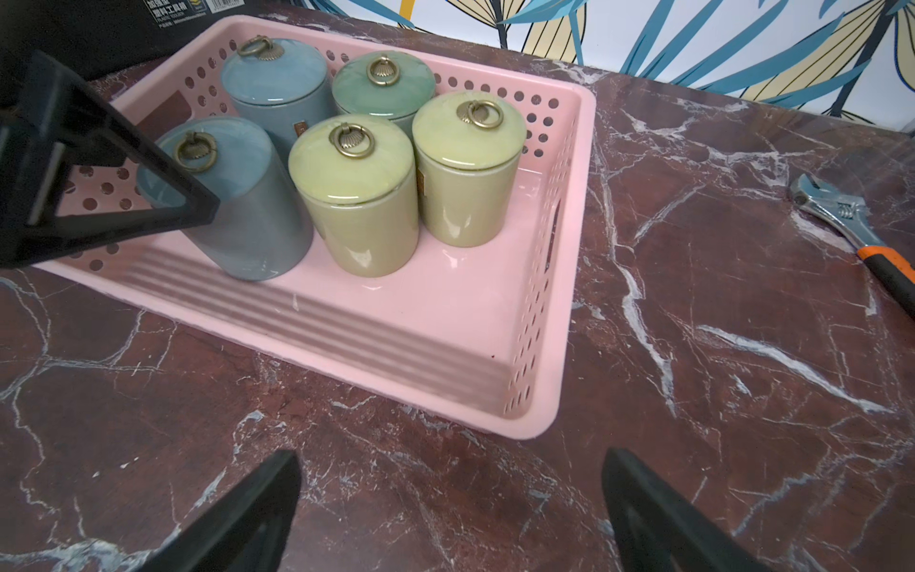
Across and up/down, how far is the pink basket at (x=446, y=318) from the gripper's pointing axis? 0.4 cm to the left; 4.8 cm down
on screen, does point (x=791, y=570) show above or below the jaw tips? below
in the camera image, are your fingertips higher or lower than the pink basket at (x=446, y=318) lower
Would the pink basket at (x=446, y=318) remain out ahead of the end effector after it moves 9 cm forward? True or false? true
